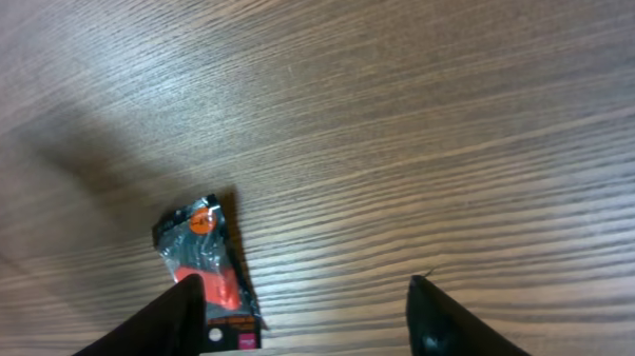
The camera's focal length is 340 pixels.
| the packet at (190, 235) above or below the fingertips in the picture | above |
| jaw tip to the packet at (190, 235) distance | 18.4 centimeters |
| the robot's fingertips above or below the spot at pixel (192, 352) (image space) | above |
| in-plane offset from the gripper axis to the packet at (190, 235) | left: 8.7 centimeters; down: 8.3 centimeters |
